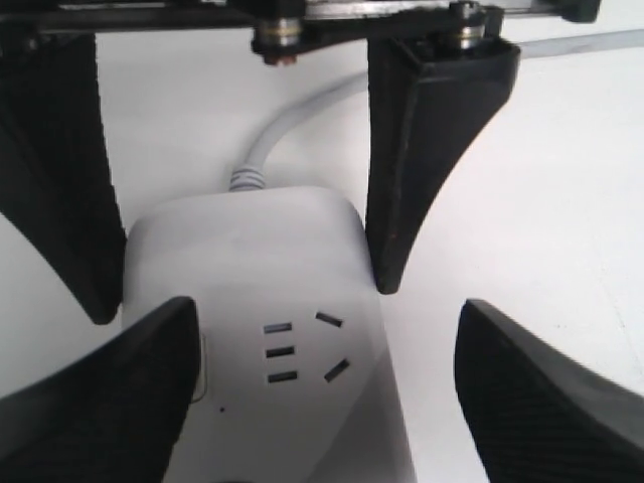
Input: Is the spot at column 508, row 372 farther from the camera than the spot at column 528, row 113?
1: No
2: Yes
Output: 1
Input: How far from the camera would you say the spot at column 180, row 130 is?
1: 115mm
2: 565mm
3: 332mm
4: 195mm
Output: 4
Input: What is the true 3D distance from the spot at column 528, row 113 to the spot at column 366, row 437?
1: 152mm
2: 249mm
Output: 1
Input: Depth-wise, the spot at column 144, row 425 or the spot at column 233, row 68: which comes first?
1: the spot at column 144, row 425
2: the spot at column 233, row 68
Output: 1
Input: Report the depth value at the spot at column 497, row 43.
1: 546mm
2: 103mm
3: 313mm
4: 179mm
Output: 2
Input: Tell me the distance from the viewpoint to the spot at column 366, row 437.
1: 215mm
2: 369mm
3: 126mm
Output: 3
